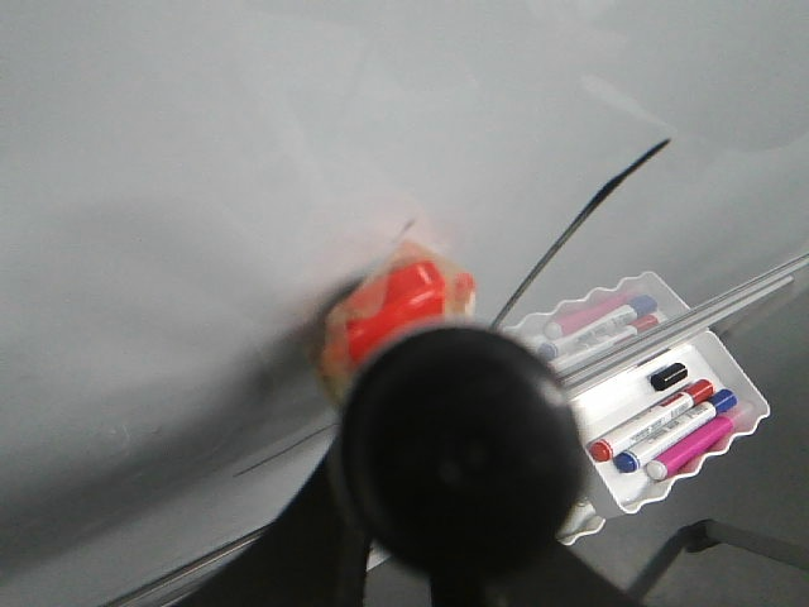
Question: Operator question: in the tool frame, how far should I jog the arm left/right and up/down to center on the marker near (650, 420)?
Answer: Right by 19.8 cm / down by 20.6 cm.

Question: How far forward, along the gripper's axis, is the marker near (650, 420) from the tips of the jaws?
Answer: 32.4 cm.

